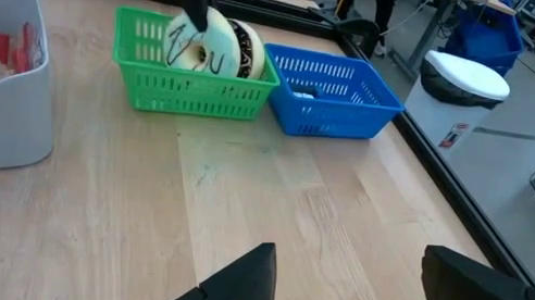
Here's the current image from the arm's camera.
Operator: How far to go forward till I'm level with the burger @ 218,48? A rough figure will do.
Robot: 275 mm.
Operator: In the gripper's frame of reference, is the burger @ 218,48 up or down from the jaws' axis, and how much? A rough figure will do.
Robot: Up: 72 mm.
Operator: From the wrist camera view, is the burger @ 218,48 on the gripper's left side?
Robot: Yes.
